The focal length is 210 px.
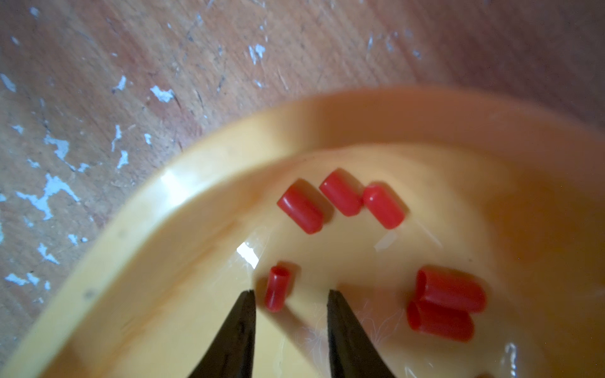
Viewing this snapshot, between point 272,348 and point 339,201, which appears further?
point 272,348

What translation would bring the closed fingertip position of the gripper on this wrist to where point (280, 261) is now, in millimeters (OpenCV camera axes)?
(-8, -18, 2)

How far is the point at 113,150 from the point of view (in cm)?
10.0

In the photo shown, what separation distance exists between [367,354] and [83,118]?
0.15 meters

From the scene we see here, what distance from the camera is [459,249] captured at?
88mm

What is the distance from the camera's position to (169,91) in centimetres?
9.3

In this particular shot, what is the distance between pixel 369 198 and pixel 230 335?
66mm

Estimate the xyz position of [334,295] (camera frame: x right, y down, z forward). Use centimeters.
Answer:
(1.6, 4.3, 8.9)

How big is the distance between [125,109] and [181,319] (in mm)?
99

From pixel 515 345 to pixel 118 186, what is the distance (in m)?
0.19

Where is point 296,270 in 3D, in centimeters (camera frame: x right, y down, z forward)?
(0.0, 3.6, 9.7)

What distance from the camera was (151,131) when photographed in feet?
0.32

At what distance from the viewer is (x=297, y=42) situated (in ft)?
0.28

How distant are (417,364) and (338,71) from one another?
0.13 m

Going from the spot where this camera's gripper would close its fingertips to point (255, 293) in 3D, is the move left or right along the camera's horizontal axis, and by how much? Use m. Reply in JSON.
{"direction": "left", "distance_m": 0.021}

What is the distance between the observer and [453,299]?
85 mm

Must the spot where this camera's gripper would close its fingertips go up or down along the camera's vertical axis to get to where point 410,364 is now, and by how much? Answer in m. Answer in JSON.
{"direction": "down", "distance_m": 0.027}

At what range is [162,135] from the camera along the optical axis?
9.7 centimetres

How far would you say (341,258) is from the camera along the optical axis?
0.309 feet

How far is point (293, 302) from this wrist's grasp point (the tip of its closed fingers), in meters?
0.006

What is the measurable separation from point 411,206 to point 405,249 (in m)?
0.02

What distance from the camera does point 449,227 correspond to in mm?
87

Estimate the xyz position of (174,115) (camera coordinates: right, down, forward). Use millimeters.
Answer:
(-55, -29, 95)
